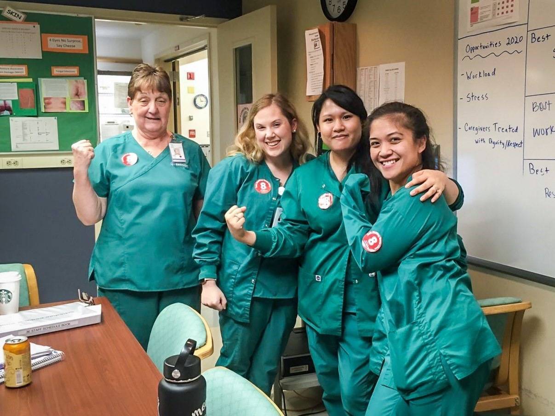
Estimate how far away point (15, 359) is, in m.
1.19
